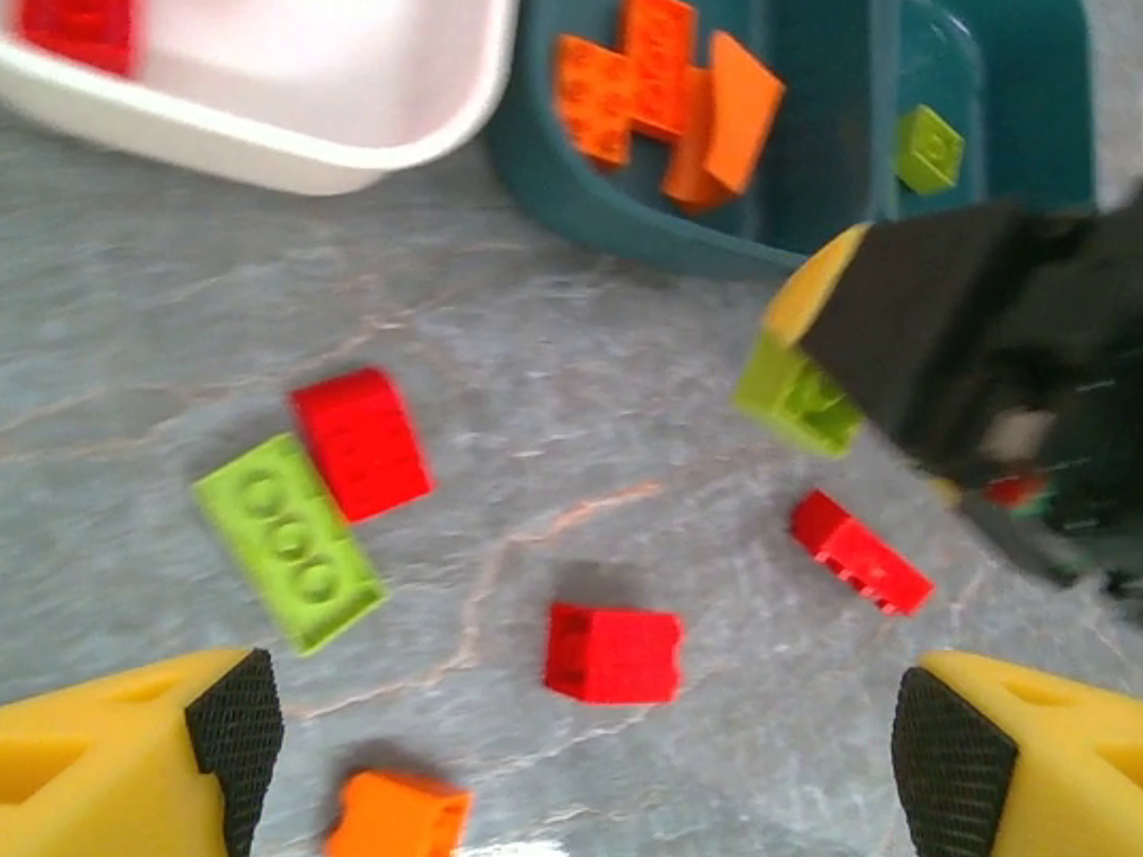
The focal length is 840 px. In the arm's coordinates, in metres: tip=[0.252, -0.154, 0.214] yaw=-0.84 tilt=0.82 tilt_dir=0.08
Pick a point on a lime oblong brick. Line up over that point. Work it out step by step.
Lime oblong brick: at (271, 506)
Spot straight below the gripper: (241, 586)
Offset right in the picture ≈ 0.006 m
Offset up in the picture ≈ 0.024 m
Picture right, in the arm's axes = (cos(yaw), sin(yaw)) = (cos(-0.84), sin(-0.84)) = (0.667, -0.745)
Picture up, in the arm's axes = (-sin(yaw), cos(yaw)) = (0.745, 0.667)
Move = offset right × picture right + offset up × picture up = 0.006 × (0.667, -0.745) + 0.024 × (0.745, 0.667) = (0.022, 0.012) m
Goal = tip + move = (0.252, -0.154) + (0.022, 0.012) = (0.274, -0.142) m
Length of the move = √(0.022² + 0.012²) = 0.025 m
Lined up before moving (within 0.02 m)? 0.025 ≥ 0.02, so no
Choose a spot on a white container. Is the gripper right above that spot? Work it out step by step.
White container: at (333, 73)
Spot straight below the gripper: (241, 586)
Offset right in the picture ≈ 0.021 m
Offset up in the picture ≈ 0.178 m
Picture right, in the arm's axes = (cos(yaw), sin(yaw)) = (cos(-0.84), sin(-0.84)) = (0.667, -0.745)
Picture up, in the arm's axes = (-sin(yaw), cos(yaw)) = (0.745, 0.667)
Move = offset right × picture right + offset up × picture up = 0.021 × (0.667, -0.745) + 0.178 × (0.745, 0.667) = (0.147, 0.103) m
Goal = tip + move = (0.252, -0.154) + (0.147, 0.103) = (0.399, -0.051) m
Length of the move = √(0.147² + 0.103²) = 0.179 m
Lined up (within 0.02 m)? 0.179 ≥ 0.02, so no
